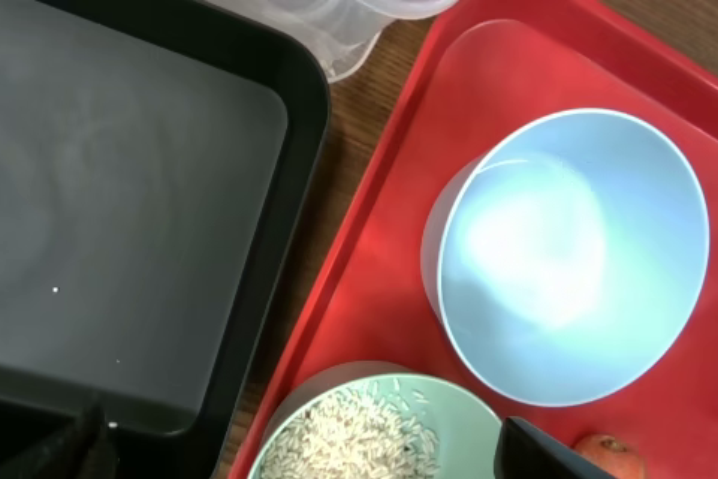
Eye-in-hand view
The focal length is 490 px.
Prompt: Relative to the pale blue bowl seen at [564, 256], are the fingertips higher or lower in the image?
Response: lower

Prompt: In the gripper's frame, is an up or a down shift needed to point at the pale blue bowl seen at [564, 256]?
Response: down

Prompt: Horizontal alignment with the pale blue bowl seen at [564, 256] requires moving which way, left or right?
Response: right

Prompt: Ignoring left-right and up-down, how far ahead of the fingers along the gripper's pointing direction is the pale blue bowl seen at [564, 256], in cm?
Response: 15.0 centimetres

